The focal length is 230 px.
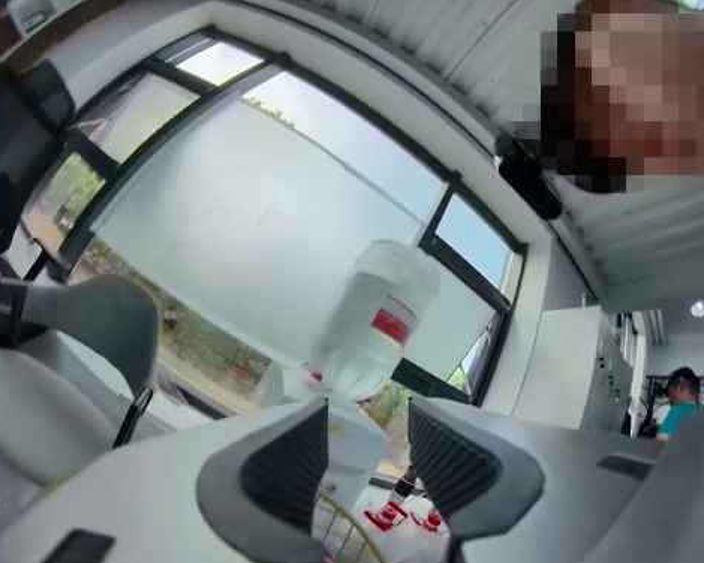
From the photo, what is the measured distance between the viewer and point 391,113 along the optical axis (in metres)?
1.425

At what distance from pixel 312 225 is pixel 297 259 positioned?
0.215 m

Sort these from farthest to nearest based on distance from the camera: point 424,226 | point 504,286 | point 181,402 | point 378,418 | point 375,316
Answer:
point 504,286
point 424,226
point 378,418
point 181,402
point 375,316

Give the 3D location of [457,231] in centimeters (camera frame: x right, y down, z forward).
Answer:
(77.8, -37.7, 155.1)

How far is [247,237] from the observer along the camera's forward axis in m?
1.124

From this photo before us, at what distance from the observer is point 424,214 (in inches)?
57.68

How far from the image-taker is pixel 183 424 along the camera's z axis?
66.4 centimetres

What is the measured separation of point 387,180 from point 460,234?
67.2cm

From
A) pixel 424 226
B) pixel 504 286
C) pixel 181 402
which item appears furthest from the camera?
pixel 504 286

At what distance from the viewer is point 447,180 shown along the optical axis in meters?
1.541

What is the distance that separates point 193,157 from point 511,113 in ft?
6.865

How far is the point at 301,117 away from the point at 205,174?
74.0cm

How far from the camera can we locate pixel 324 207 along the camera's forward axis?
1.271m

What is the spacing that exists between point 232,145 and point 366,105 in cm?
101.1

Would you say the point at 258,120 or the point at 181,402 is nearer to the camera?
the point at 181,402

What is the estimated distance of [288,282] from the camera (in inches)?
45.05

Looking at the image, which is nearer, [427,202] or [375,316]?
[375,316]

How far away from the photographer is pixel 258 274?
110.7cm

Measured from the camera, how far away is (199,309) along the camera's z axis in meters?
0.996

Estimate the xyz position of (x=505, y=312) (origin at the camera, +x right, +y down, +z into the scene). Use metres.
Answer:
(1.146, 0.229, 1.471)

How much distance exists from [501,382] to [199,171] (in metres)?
2.232

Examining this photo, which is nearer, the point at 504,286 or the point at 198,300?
the point at 198,300

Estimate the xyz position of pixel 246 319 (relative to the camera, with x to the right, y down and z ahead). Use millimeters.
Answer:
(-518, 185, 1054)
